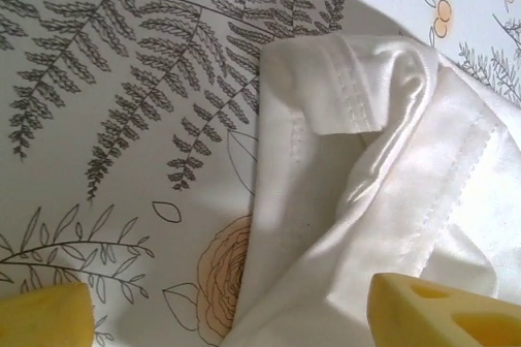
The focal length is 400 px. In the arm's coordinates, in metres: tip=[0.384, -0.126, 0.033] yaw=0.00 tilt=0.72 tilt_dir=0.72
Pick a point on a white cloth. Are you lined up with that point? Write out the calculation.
White cloth: pixel (396, 166)
Going straight down, the gripper lands at: (193, 273)
Error right in the image ≈ 0.056 m
Error up in the image ≈ 0.027 m
Image right, in the arm's axes = (cos(yaw), sin(yaw)) = (cos(0.00), sin(0.00)) = (1.000, 0.000)
Image up, in the arm's axes = (-sin(yaw), cos(yaw)) = (0.000, 1.000)
Move = error right × image right + error up × image up = 0.056 × (1.000, 0.000) + 0.027 × (0.000, 1.000) = (0.056, 0.027) m
Target = tip + move = (0.384, -0.126) + (0.056, 0.027) = (0.440, -0.099) m
Distance to move = √(0.056² + 0.027²) = 0.062 m
Lined up (within 0.02 m)? 0.062 ≥ 0.02, so no
